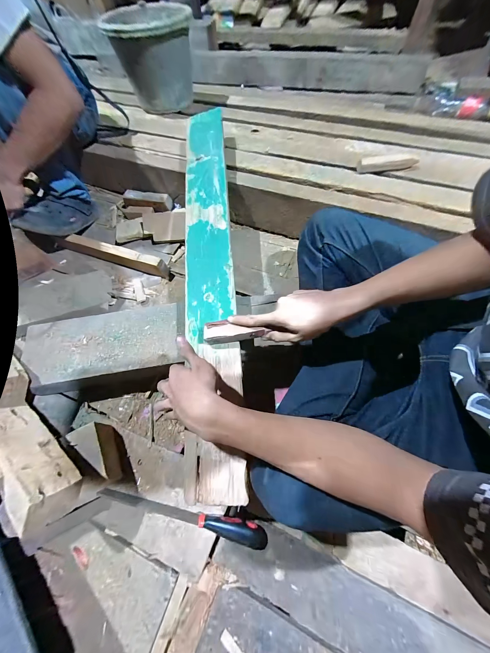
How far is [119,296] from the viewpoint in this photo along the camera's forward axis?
628mm

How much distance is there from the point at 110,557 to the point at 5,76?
36.28 inches

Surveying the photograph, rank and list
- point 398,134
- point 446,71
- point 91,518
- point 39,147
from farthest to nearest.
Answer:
point 446,71
point 398,134
point 39,147
point 91,518

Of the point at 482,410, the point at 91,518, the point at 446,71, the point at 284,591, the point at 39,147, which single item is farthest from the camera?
the point at 446,71

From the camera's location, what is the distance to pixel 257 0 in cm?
146.9

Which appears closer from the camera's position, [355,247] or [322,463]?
[322,463]

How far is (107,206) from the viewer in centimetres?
84.2

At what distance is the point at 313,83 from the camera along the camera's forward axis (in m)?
1.125

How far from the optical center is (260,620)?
1.188 feet

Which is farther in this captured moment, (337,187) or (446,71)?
(446,71)

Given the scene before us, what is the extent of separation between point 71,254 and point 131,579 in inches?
32.42

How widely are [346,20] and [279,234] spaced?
5.309 feet

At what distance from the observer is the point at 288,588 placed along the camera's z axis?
368 millimetres

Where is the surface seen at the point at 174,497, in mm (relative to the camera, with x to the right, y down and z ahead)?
(-133, 323, 426)

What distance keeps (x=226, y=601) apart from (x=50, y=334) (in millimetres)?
605

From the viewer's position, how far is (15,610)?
0.288 meters

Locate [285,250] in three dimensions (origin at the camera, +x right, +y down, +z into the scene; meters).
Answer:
(0.121, -0.230, 0.679)

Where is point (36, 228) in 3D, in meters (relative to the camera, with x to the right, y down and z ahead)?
(-0.573, -0.271, 0.620)

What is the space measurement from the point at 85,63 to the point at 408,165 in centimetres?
241.4

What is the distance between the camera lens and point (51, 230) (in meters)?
0.644

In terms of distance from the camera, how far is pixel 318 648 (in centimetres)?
34.6

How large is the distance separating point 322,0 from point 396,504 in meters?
2.524

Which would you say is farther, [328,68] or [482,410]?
[328,68]
